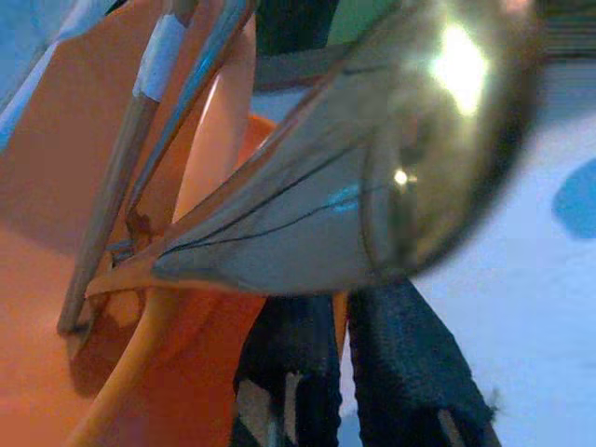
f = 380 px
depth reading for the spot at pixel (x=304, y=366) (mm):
61
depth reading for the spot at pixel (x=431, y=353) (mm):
61
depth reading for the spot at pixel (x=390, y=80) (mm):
75
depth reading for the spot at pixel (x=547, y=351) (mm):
109
